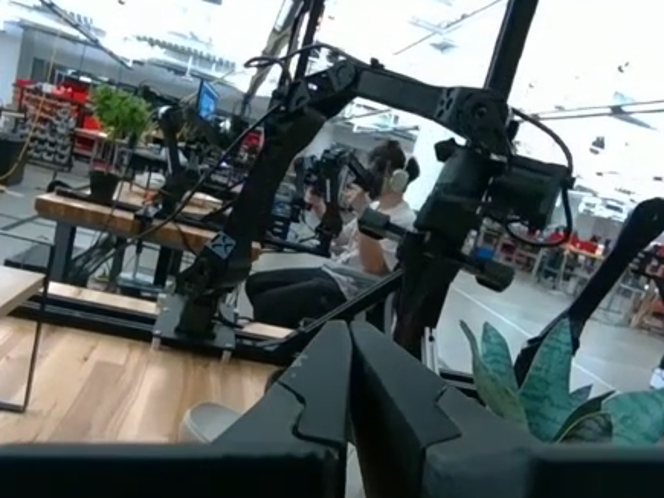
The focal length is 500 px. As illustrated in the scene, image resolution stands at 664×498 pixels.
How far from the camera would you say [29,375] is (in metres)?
0.548

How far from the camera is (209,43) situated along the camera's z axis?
440.9cm

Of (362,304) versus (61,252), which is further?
(61,252)

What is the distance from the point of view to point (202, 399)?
2.042 ft

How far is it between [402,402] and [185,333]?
0.734m

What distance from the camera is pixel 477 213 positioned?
22.58 inches

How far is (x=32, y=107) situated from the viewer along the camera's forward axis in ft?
14.549

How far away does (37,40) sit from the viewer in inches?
170.39

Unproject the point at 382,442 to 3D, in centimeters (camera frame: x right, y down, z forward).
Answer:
(0.8, 3.0, 7.5)

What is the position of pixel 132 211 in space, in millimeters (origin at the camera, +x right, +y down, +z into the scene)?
(-745, -139, 1811)

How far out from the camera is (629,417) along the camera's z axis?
382 mm

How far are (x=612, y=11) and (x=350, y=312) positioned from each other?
12.245 ft

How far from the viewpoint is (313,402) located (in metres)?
0.068

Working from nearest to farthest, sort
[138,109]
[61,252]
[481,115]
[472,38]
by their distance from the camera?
1. [481,115]
2. [61,252]
3. [138,109]
4. [472,38]

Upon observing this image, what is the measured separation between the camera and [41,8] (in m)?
4.281

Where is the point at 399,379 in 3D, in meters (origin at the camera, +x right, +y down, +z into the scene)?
(0.010, 0.020, 0.076)

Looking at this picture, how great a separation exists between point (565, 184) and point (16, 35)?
204.12 inches

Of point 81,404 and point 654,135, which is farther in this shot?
point 654,135

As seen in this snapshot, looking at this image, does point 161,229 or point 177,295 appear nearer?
point 177,295

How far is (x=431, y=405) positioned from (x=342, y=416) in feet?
0.040

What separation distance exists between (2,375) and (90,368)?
10.0 cm

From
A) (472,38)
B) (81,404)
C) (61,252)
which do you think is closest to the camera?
(81,404)

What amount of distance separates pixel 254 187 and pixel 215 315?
22.0cm
